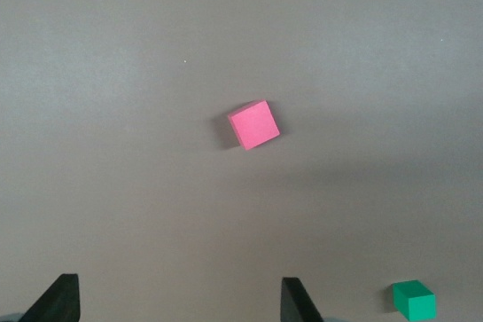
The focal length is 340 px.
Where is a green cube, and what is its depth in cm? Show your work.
Location: (415, 300)
Edges: (413, 280), (416, 321)
Apparent size = sqrt((416 - 413)**2 + (321 - 280)**2) = 41 px
True size ~ 7.2 cm
Depth = focal length * true size / apparent size = 340 * 7.2 / 41 = 59.7 cm
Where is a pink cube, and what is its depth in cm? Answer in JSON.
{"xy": [253, 125], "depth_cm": 53.5}
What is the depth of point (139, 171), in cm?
60.5
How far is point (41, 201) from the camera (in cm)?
61.2
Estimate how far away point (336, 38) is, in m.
0.567
